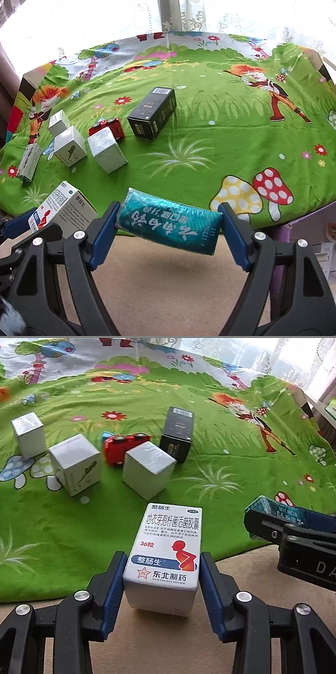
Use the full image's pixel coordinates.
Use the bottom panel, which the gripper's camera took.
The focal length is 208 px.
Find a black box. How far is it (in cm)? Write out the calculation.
Pixel: (177, 435)
Opposite edges: (162, 431), (191, 439)
Size in the image = √((191 − 162)² + (439 − 431)²) = 30 px
Actual size ≈ 3.7 cm
Depth = focal length × actual size ÷ size in the image = 208 × 3.7 ÷ 30 = 25.7 cm
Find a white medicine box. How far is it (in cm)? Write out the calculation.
Pixel: (165, 552)
Opposite edges: (130, 553), (199, 563)
Size in the image = √((199 − 130)² + (563 − 553)²) = 70 px
Actual size ≈ 3.8 cm
Depth = focal length × actual size ÷ size in the image = 208 × 3.8 ÷ 70 = 11.3 cm
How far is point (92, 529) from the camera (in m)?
0.187
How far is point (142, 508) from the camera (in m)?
0.216
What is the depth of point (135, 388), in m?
0.397
